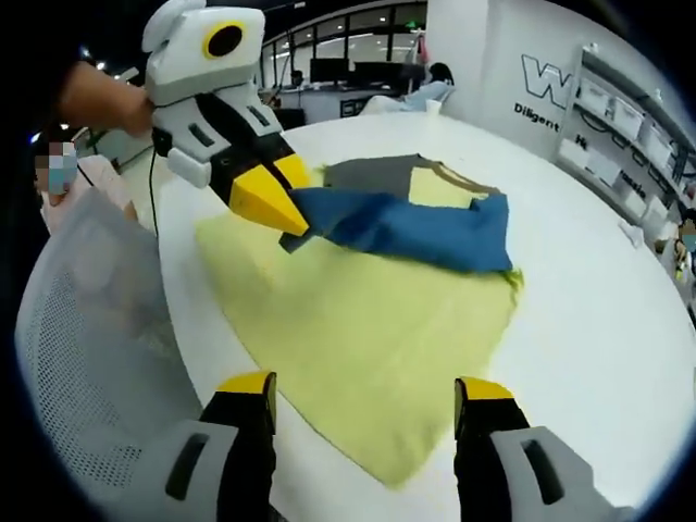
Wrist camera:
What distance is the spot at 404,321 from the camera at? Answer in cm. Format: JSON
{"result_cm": 18.8}
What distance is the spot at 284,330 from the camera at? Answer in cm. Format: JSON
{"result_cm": 17.8}
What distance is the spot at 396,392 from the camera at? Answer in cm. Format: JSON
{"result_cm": 14.8}
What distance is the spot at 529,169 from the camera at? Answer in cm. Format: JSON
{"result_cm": 50.6}
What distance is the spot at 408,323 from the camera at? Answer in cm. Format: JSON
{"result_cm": 18.6}
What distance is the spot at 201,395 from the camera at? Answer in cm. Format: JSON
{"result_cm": 13.3}
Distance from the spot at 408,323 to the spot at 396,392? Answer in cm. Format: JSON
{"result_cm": 5.9}
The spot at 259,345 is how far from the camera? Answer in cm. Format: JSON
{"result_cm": 16.8}
